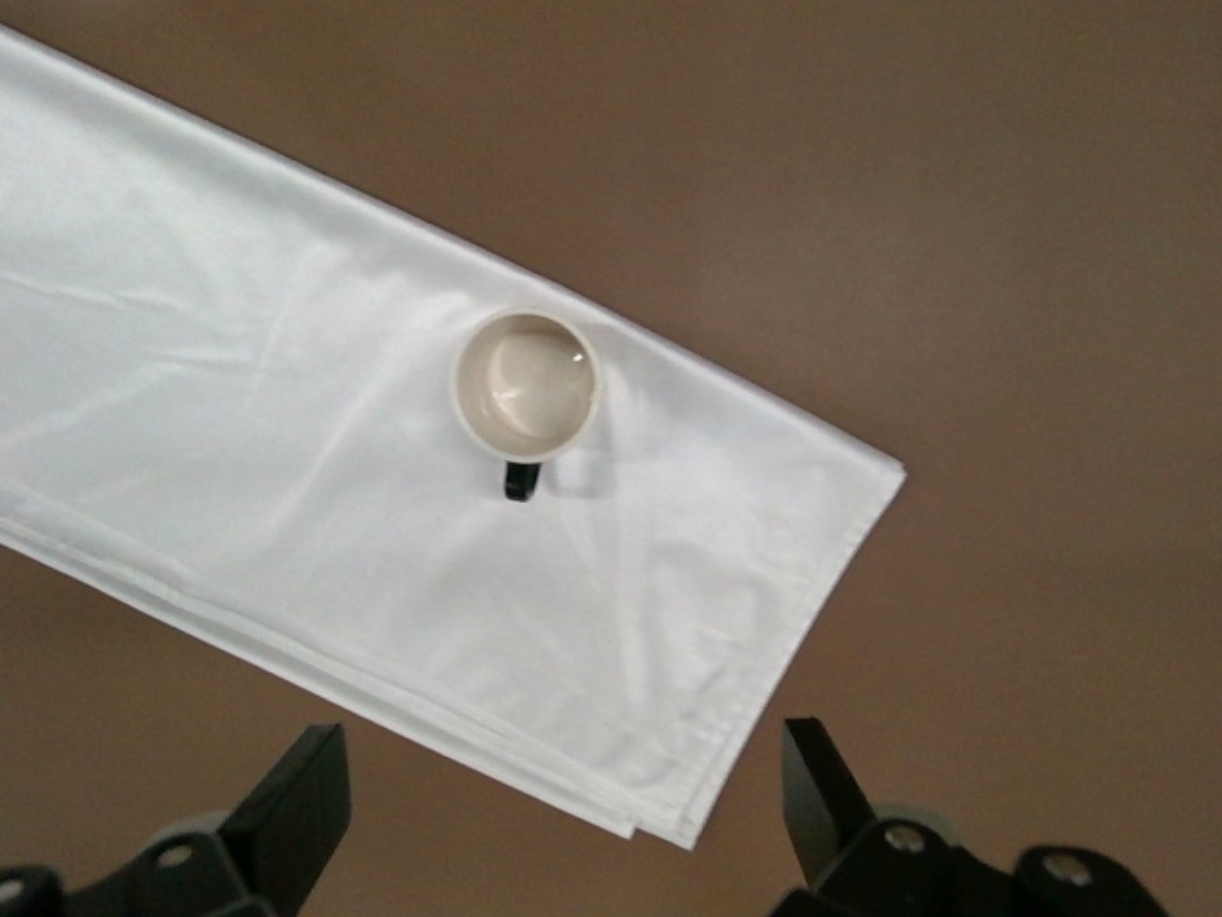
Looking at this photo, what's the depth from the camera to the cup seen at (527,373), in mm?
about 543 mm
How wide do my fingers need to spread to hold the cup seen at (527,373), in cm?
about 10.2 cm
